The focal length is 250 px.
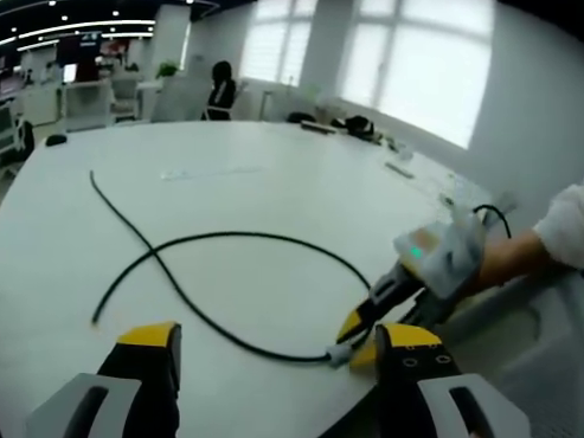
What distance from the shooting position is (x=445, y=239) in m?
0.17

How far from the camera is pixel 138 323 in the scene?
23.5 cm

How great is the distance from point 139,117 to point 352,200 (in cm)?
290.8

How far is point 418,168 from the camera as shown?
1.30m

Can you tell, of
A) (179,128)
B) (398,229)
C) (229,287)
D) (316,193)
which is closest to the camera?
(229,287)

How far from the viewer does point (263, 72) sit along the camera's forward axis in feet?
11.25

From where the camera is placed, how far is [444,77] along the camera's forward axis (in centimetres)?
176.5

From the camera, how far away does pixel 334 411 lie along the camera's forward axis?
205 millimetres

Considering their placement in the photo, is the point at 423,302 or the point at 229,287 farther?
the point at 229,287

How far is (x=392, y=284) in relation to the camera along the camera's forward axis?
260 millimetres

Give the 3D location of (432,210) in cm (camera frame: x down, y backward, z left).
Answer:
(-2.9, -77.5, -49.2)

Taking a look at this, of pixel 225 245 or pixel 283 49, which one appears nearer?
pixel 225 245

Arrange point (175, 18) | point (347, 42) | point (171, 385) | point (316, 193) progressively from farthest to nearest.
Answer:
point (175, 18)
point (347, 42)
point (316, 193)
point (171, 385)

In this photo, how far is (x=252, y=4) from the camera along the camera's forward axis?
3158mm

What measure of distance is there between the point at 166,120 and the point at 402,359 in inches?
67.58

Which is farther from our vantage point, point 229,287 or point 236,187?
point 236,187

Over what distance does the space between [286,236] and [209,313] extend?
219mm

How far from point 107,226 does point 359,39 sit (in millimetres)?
2994

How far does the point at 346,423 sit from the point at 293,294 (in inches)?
7.65

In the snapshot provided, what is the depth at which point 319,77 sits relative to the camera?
9.141 ft

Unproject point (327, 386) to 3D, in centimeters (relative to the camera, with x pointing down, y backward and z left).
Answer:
(18.6, -23.2, -4.2)

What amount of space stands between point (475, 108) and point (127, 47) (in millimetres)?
7256

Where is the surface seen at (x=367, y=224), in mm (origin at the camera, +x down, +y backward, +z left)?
(13, -576, -180)
